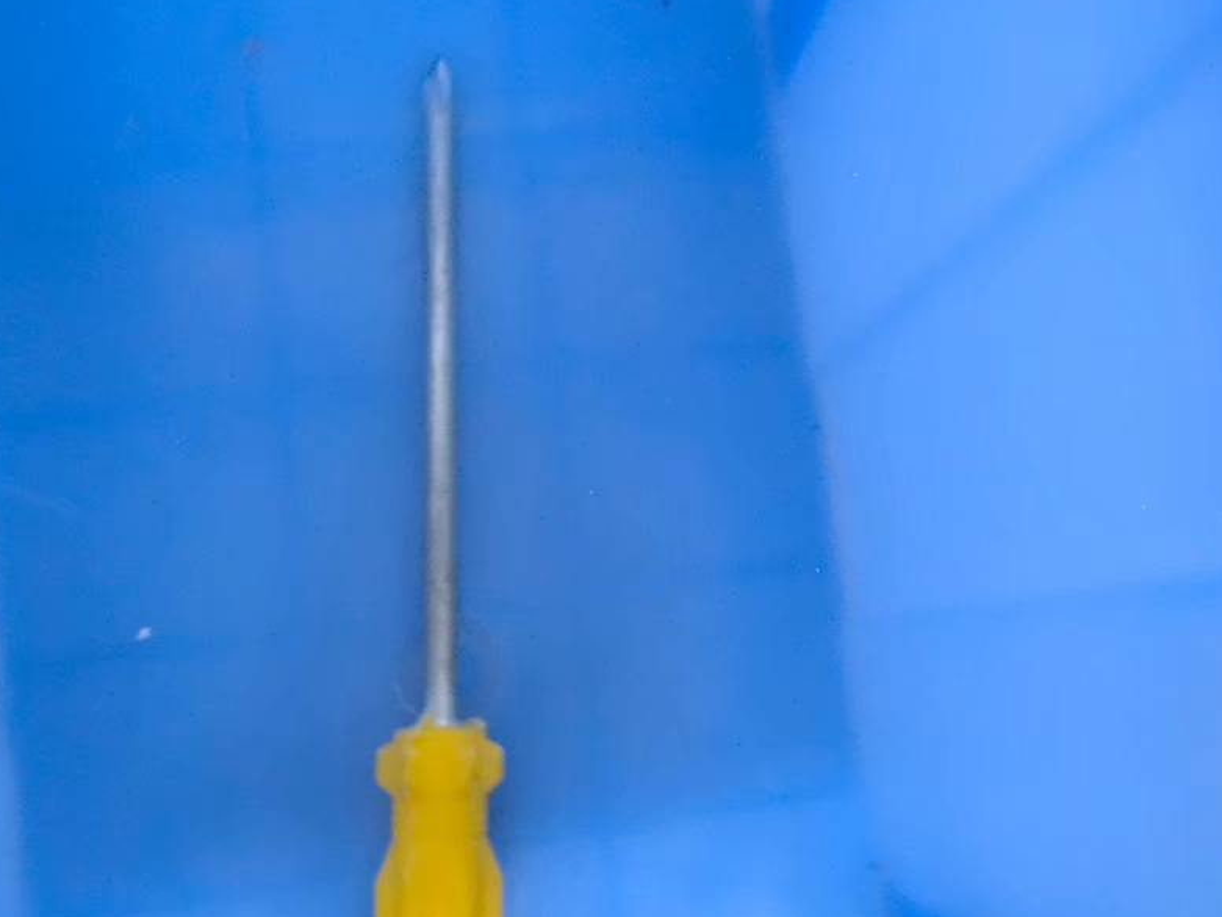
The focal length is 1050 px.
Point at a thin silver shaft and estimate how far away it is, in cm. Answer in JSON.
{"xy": [434, 96], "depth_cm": 16.6}
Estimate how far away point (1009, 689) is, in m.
0.12
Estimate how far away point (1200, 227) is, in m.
0.08
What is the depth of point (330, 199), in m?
0.16
